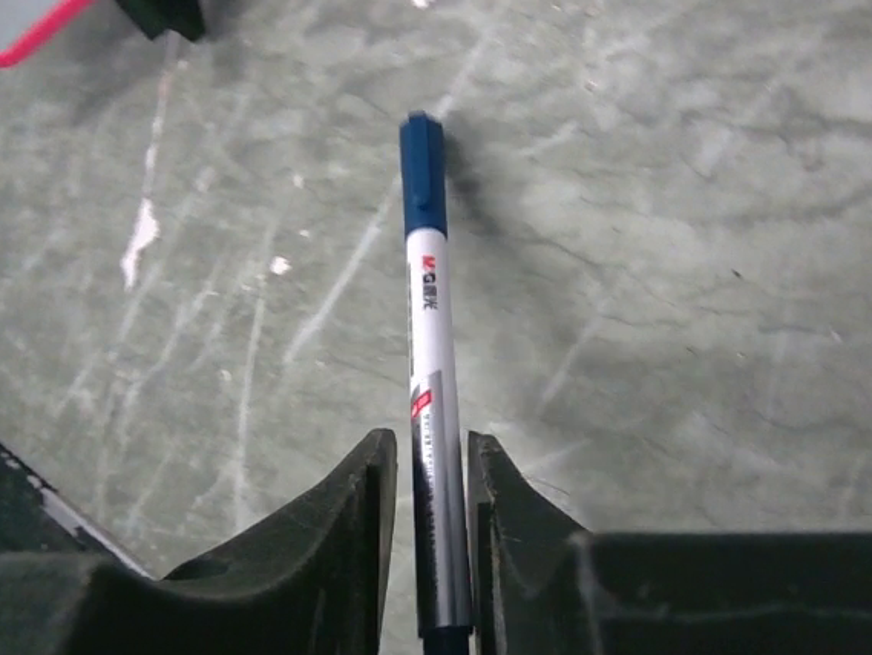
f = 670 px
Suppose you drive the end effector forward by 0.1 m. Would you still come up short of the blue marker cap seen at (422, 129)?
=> nope
